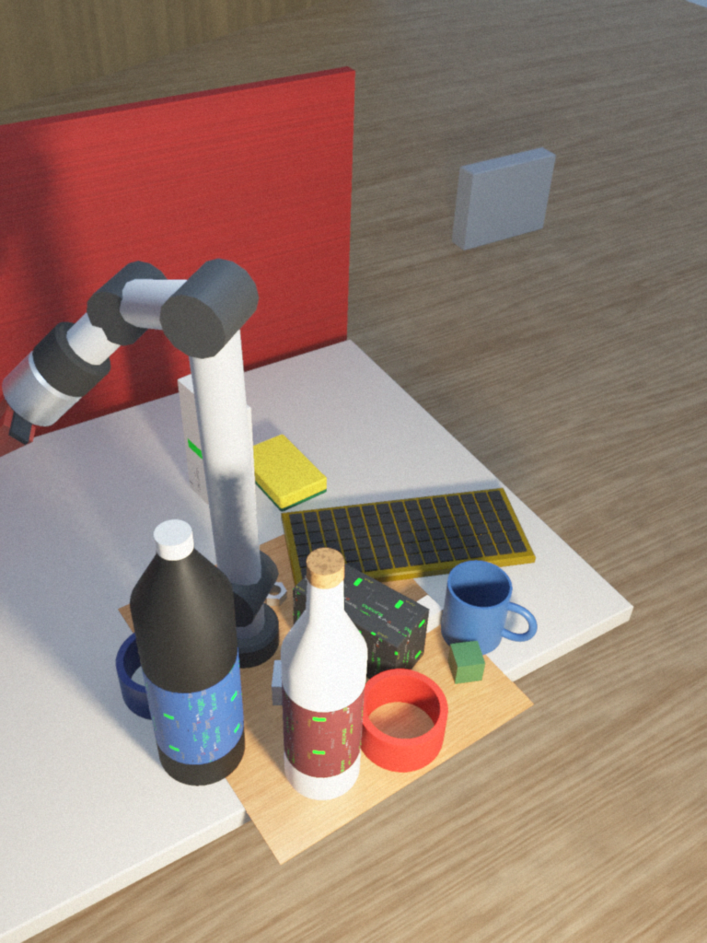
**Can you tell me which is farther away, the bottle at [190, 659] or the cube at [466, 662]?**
The cube.

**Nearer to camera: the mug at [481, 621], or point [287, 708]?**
Point [287, 708].

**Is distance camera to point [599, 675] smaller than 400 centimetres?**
Yes.

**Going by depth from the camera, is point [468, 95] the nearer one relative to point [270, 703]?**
No.

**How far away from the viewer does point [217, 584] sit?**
About 78.2 centimetres.

